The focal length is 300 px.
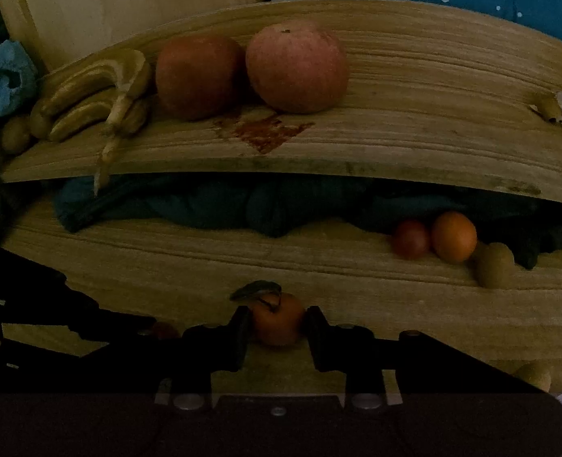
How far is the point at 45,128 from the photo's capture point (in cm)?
25.1

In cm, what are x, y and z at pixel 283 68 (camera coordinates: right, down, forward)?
(0.2, -9.4, 16.0)

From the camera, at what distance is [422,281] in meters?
0.176

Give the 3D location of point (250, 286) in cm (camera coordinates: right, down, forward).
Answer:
(-1.9, 3.6, 19.0)

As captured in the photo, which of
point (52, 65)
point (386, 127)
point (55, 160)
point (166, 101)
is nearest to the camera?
point (386, 127)

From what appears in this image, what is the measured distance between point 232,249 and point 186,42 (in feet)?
0.509

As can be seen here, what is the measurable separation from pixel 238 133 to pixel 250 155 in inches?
1.06

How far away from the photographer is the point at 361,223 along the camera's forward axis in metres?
0.203

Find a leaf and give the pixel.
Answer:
(256, 290)

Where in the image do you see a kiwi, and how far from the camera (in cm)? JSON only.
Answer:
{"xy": [494, 264], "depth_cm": 15.3}

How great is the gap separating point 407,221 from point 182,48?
0.191m

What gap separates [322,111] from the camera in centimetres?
18.9

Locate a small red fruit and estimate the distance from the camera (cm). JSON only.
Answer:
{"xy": [411, 238], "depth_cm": 17.9}

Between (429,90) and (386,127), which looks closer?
(386,127)

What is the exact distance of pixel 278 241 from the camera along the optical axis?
214 millimetres

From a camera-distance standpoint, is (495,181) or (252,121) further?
(252,121)

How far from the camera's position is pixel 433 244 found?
0.177m

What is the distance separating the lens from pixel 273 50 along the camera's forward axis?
159 mm

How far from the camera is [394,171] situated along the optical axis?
0.509 feet

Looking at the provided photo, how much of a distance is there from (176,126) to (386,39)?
16.9cm
